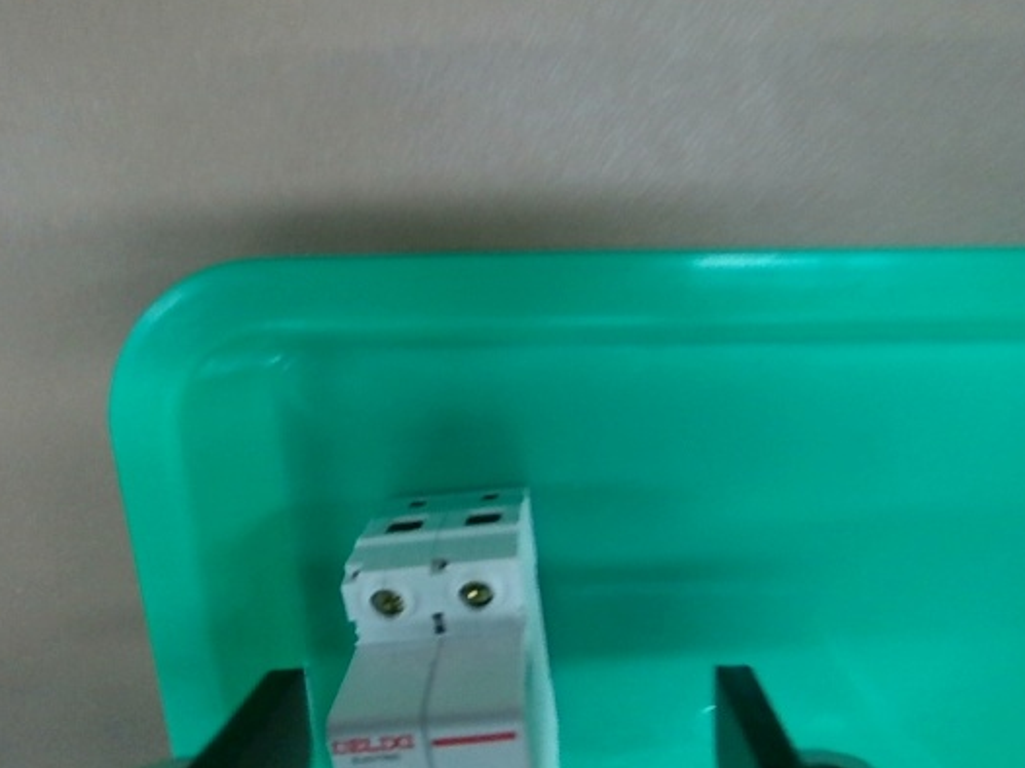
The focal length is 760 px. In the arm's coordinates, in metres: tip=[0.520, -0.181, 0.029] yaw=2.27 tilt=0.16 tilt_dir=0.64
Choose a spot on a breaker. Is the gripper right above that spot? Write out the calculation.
Breaker: pixel (441, 729)
Going straight down, the gripper lands at: (510, 687)
Offset right in the image ≈ -0.009 m
Offset up in the image ≈ 0.014 m, after correcting for the viewing angle (in raw pixels, the point is below the landing spot)
Image right, in the arm's axes = (cos(yaw), sin(yaw)) = (cos(2.27), sin(2.27)) = (-0.644, 0.765)
Image up, in the arm's axes = (-sin(yaw), cos(yaw)) = (-0.765, -0.644)
Move = offset right * image right + offset up * image up = -0.009 * (-0.644, 0.765) + 0.014 * (-0.765, -0.644) = (-0.005, -0.016) m
Target = tip + move = (0.520, -0.181) + (-0.005, -0.016) = (0.515, -0.197) m
Distance to move = sqrt((-0.005)^2 + (-0.016)^2) = 0.017 m
Lined up (within 0.02 m)? 0.017 < 0.02, so yes
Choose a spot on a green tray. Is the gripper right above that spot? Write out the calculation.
Green tray: pixel (877, 478)
Going straight down, the gripper lands at: (510, 687)
Offset right in the image ≈ 0.090 m
Offset up in the image ≈ 0.034 m
Image right, in the arm's axes = (cos(yaw), sin(yaw)) = (cos(2.27), sin(2.27)) = (-0.644, 0.765)
Image up, in the arm's axes = (-sin(yaw), cos(yaw)) = (-0.765, -0.644)
Move = offset right * image right + offset up * image up = 0.090 * (-0.644, 0.765) + 0.034 * (-0.765, -0.644) = (-0.084, 0.047) m
Target = tip + move = (0.520, -0.181) + (-0.084, 0.047) = (0.436, -0.134) m
Distance to move = sqrt((-0.084)^2 + 0.047^2) = 0.096 m
Lined up (within 0.02 m)? 0.096 >= 0.02, so no
